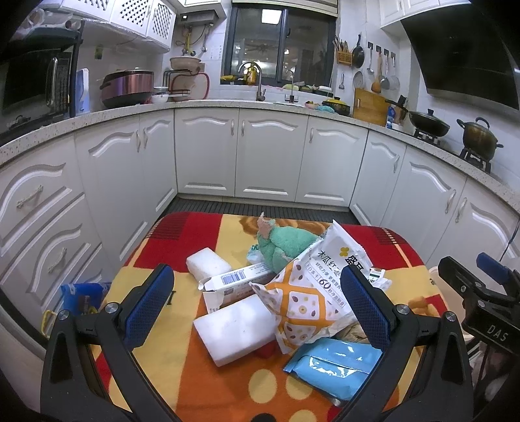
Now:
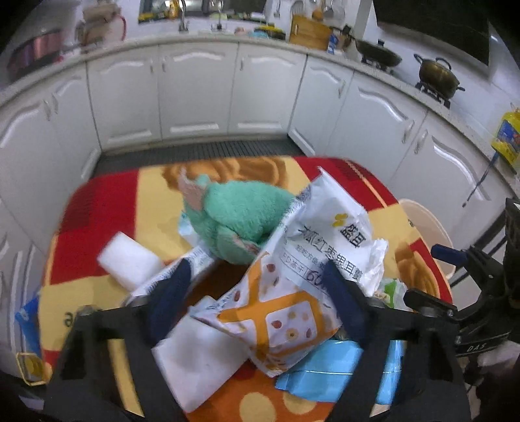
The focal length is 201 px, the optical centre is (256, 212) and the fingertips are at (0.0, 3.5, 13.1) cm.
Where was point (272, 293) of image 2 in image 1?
[296, 282]
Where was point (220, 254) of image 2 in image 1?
[272, 267]
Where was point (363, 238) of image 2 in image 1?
[361, 267]
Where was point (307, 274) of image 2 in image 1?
[320, 280]
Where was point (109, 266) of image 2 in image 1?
[195, 264]
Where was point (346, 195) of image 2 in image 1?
[350, 237]
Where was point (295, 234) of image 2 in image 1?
[316, 255]
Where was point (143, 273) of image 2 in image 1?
[219, 272]
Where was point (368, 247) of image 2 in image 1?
[365, 275]
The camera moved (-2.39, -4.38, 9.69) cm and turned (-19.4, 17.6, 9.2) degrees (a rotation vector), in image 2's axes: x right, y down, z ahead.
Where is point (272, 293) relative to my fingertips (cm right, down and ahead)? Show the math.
Match in image 1: (296, 282)
Lens distortion: small
With the camera's turn undone = (296, 282) rotated by (19.4, -17.6, -9.2) degrees = (238, 209)
Parallax in y = 209 - 293 = -84 px
Pixels from centre = 209 - 212 = -3 px
Depth = (focal length * move down - pixels from centre * move ahead) / parallax = (201 * (-4.38) - (-3) * 9.69) / (-84) = (-880.38 - (-29.07)) / (-84) = -851.31 / (-84) = 10.1 cm
Right of the camera ~ 0.8 cm
Down from the camera ~ 4.4 cm
From the fingertips = (right, down, depth) - fingertips = (0.8, 4.4, 10.1) - (0.0, 3.5, 13.1) = (0.8, 0.9, -3.0) cm
If I closed now, would that point be between the fingertips? maybe
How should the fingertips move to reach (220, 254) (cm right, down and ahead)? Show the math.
Match in image 1: (272, 267)
Lens distortion: small
With the camera's turn undone = (272, 267) rotated by (19.4, -17.6, -9.2) degrees = (213, 200)
Parallax in y = 200 - 254 = -54 px
Pixels from centre = 200 - 212 = -12 px
Depth = (focal length * move down - pixels from centre * move ahead) / parallax = (201 * (-4.38) - (-12) * 9.69) / (-54) = (-880.38 - (-116.28)) / (-54) = -764.1 / (-54) = 14.2 cm
Right of the camera ~ -2.6 cm
Down from the camera ~ 3.1 cm
From the fingertips = (right, down, depth) - fingertips = (-2.6, 3.1, 14.2) - (0.0, 3.5, 13.1) = (-2.6, -0.4, 1.1) cm
If I closed now, would that point be between the fingertips? maybe
